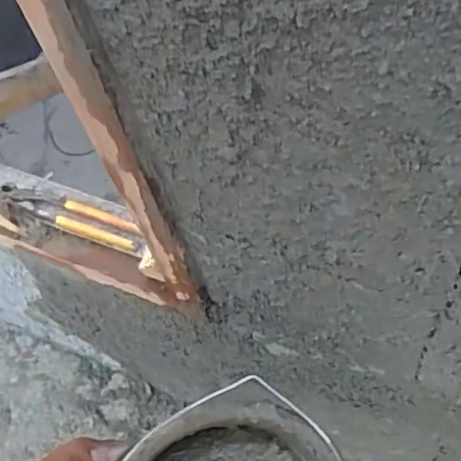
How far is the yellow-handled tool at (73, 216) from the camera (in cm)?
83.0
